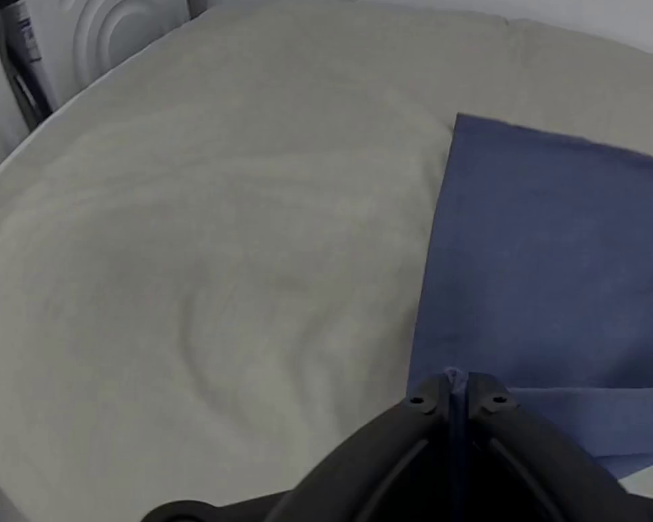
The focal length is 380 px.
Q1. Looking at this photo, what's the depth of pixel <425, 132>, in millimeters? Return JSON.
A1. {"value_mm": 437}

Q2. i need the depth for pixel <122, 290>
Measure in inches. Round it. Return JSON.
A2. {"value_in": 14}

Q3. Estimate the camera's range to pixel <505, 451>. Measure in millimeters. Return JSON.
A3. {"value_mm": 69}

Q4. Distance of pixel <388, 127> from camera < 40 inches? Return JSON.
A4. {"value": true}

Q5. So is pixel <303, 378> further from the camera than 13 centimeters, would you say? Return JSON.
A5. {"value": true}

